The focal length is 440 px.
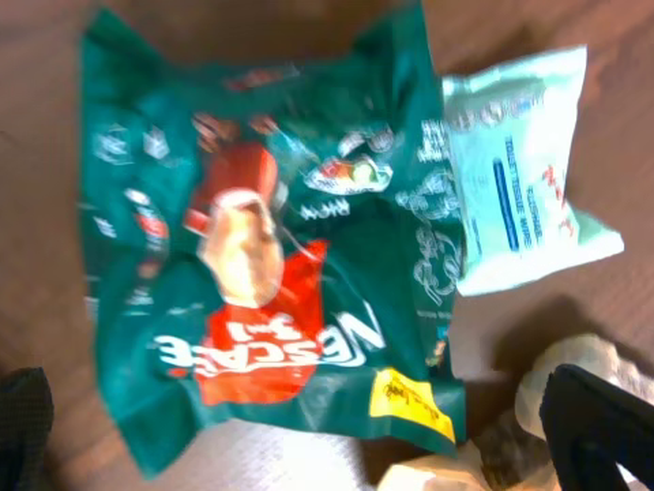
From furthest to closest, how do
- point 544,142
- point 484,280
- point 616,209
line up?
point 616,209
point 484,280
point 544,142

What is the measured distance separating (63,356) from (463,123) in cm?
28.8

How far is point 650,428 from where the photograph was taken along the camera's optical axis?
0.226 feet

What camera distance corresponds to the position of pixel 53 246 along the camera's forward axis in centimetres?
27.4

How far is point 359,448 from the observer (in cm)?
29.3

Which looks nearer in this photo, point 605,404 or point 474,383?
point 605,404

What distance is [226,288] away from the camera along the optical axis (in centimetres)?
20.6

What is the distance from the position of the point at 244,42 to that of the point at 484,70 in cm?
14.7

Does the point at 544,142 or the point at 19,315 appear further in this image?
the point at 19,315

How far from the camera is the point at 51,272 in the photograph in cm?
27.6

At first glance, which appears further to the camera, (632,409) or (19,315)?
(19,315)

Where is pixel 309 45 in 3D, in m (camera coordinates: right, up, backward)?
(-0.011, 0.121, -0.267)

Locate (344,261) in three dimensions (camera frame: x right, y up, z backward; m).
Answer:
(0.008, -0.007, -0.208)

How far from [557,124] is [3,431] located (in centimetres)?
26.1

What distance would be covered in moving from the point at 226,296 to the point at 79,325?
5.46 inches

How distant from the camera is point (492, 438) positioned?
0.951 feet

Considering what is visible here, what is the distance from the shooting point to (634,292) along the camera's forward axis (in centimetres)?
28.9

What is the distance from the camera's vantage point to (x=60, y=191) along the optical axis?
271 mm

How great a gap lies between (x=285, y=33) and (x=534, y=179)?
166 mm

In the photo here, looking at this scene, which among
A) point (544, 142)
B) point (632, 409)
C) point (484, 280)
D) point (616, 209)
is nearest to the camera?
point (632, 409)

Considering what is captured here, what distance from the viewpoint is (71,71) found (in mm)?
264

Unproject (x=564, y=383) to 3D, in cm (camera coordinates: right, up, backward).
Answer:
(4.6, -2.7, -8.9)

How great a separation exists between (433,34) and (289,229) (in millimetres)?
157
